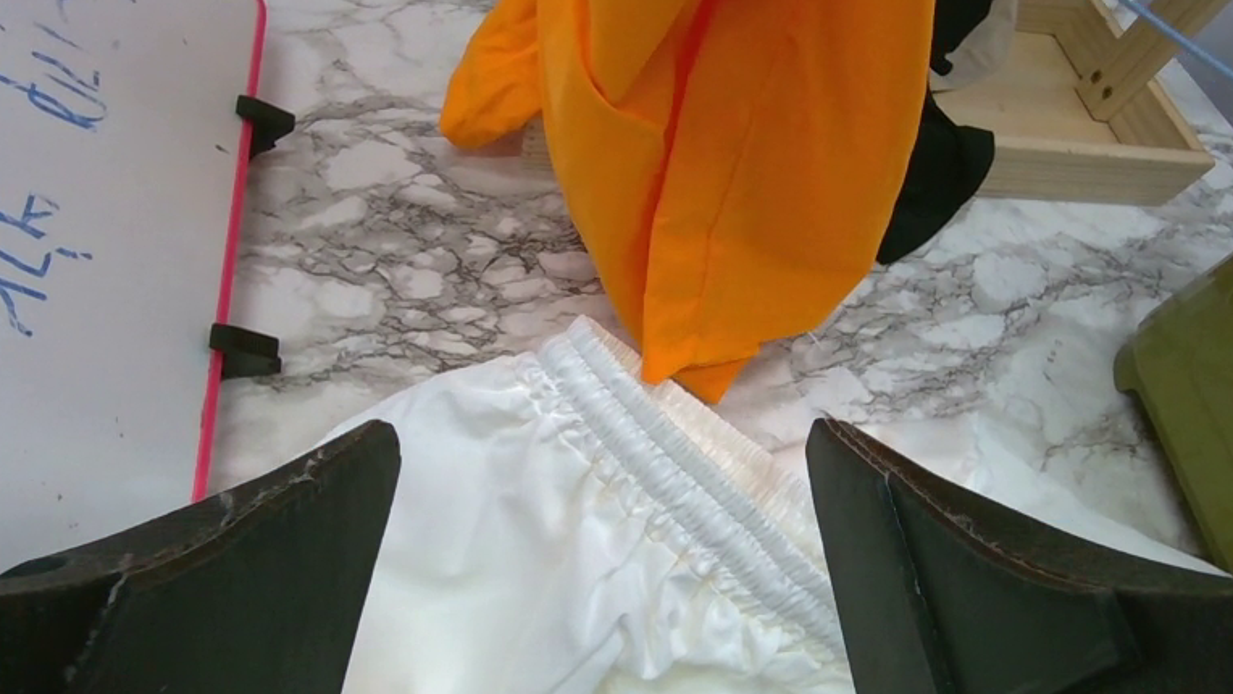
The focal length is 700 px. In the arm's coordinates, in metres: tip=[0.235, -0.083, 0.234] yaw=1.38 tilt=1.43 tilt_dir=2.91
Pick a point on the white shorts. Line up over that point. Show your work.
White shorts: at (597, 593)
Going straight down, the gripper lands at: (523, 623)
Offset right in the image ≈ 0.025 m
Offset up in the image ≈ 0.000 m
Image right, in the arm's axes = (cos(yaw), sin(yaw)) = (cos(1.38), sin(1.38)) = (0.190, 0.982)
Image up, in the arm's axes = (-sin(yaw), cos(yaw)) = (-0.982, 0.190)
Move = offset right × image right + offset up × image up = 0.025 × (0.190, 0.982) + 0.000 × (-0.982, 0.190) = (0.005, 0.025) m
New position = tip + move = (0.235, -0.083) + (0.005, 0.025) = (0.240, -0.058) m
Distance to move = √(0.005² + 0.025²) = 0.025 m
Lined up before moving (within 0.02 m)? 0.025 ≥ 0.02, so no
